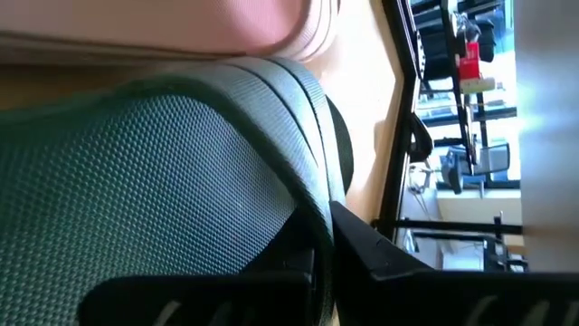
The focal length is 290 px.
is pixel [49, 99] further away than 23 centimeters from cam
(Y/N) N.
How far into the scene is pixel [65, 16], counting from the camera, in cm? Roughly 9.5 centimeters.
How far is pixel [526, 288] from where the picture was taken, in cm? 3.5 centimeters or so.
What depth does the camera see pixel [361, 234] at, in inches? It's about 3.1 inches away.
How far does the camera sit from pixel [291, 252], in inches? It's 2.7 inches away.
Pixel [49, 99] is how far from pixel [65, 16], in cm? ~2.7 centimeters
